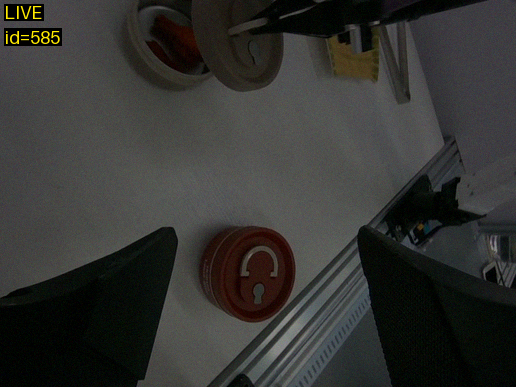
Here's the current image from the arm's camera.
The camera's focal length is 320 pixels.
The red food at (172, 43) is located 33.5 cm from the end effector's fingertips.
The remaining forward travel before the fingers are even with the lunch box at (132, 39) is 25.4 cm.
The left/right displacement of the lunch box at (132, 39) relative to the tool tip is 14.1 cm left.
